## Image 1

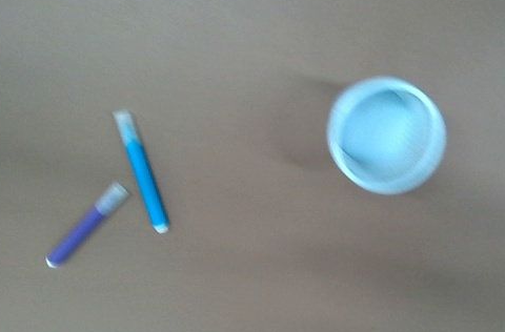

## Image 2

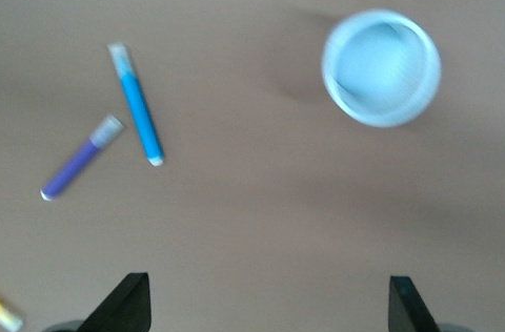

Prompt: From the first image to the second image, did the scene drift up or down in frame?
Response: up

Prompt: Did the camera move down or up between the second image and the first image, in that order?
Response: up

